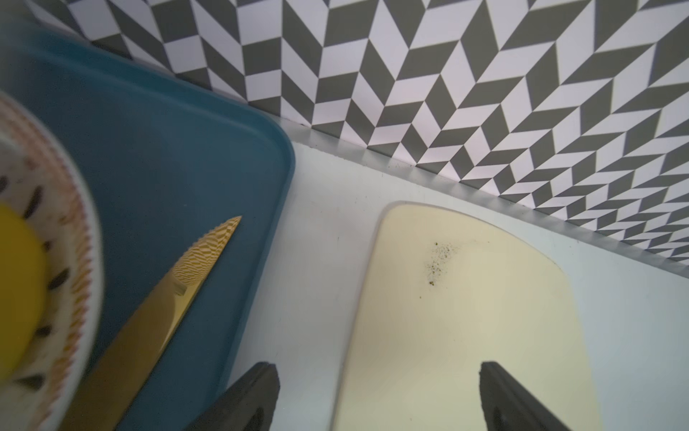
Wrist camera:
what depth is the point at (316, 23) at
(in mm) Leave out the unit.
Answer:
158
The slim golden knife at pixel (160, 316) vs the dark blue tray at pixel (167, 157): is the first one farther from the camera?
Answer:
Nope.
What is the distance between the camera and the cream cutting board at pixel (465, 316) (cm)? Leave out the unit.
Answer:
19.1
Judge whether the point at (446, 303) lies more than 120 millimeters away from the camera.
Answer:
Yep.
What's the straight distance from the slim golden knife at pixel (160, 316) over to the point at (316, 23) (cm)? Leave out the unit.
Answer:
18.8
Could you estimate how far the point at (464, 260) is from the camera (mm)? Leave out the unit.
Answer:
217
